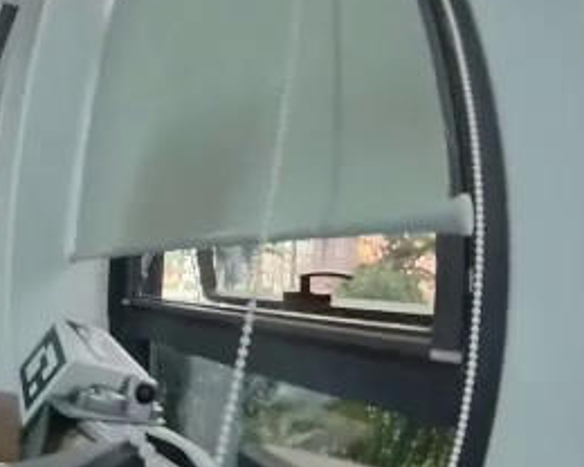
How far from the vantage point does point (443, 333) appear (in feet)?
1.151

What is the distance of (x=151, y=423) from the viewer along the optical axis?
8.73 inches

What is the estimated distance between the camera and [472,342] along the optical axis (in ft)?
0.994

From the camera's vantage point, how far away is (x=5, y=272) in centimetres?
56.0

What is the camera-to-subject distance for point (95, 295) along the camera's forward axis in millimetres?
692

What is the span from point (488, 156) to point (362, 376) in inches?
10.92

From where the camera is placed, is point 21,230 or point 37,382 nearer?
point 37,382

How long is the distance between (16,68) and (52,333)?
1749mm

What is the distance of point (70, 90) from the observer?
2.203ft

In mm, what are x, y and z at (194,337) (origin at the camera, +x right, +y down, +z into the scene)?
(-176, 195, 590)

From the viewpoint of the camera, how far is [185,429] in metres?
0.838

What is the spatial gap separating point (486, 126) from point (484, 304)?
0.534ft

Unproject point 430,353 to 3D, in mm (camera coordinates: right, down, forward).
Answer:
(153, 123, 356)

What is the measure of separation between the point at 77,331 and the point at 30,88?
703 millimetres

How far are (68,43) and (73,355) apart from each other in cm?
84.0

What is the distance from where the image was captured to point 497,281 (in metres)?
0.300

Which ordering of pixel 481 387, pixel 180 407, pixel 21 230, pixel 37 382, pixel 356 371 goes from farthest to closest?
pixel 180 407 → pixel 21 230 → pixel 356 371 → pixel 481 387 → pixel 37 382

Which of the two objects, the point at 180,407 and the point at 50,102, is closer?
the point at 50,102

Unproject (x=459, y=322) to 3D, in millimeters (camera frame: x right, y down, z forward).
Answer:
(175, 86, 344)

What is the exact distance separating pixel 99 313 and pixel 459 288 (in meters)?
0.726

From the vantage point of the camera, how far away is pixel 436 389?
35.6cm

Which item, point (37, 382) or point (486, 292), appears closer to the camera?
point (37, 382)

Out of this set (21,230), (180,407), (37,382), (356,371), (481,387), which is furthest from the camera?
(180,407)
